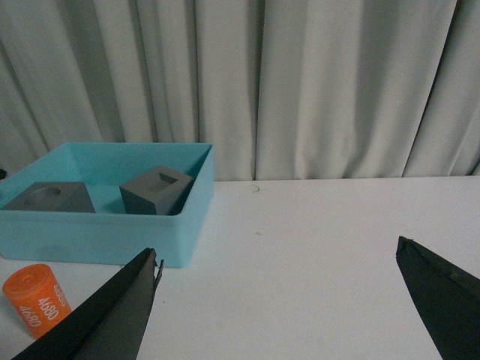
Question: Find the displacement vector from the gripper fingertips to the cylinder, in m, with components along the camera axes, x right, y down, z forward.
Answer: -0.232, 0.093, 0.217

